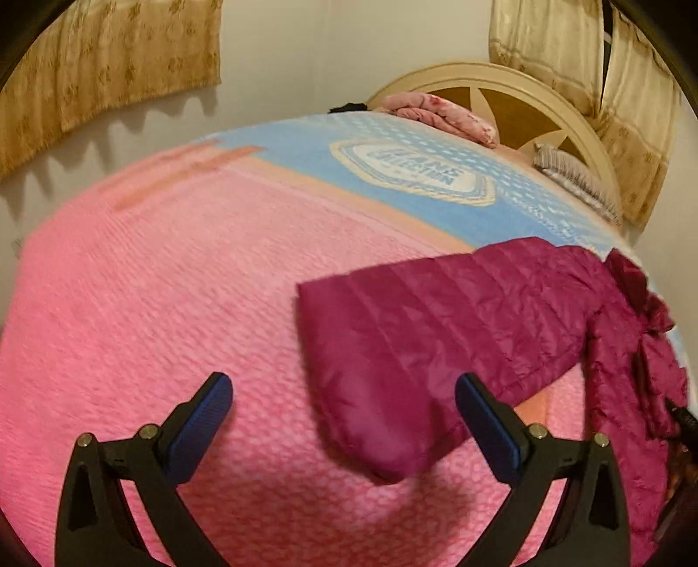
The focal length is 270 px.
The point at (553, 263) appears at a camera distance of 239 mm.
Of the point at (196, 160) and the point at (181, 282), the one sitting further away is the point at (196, 160).
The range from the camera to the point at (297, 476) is 104 mm.
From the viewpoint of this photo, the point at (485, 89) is 1055 mm away.
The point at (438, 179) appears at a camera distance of 406 mm.
